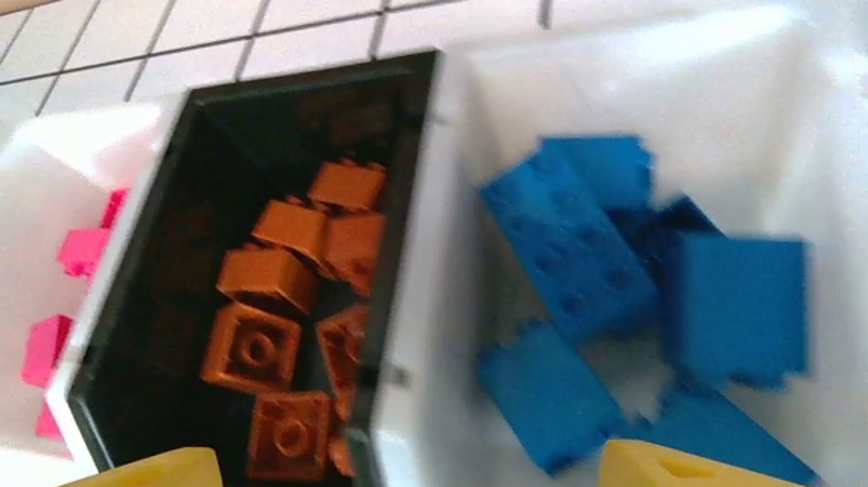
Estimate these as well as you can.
If a grayscale depth render shows close things white and distant things black, which would be whiter, the pink brick near <49, 335> or the blue brick near <553, 401>?
(A) the pink brick
(B) the blue brick
(B)
In a swap of the pink brick near <49, 335> and the blue brick near <553, 401>, is the pink brick near <49, 335>'s trip across the image toward the left or right?
(A) right
(B) left
(A)
Of the blue brick near <553, 401> and the pink brick near <49, 335>, how many sit further left in the photo than the pink brick near <49, 335>: one or none?
(A) none
(B) one
(A)
If the pink brick near <49, 335> and the blue brick near <553, 401> swapped places, would the pink brick near <49, 335> end up farther from the camera than it is now?
(A) yes
(B) no
(B)
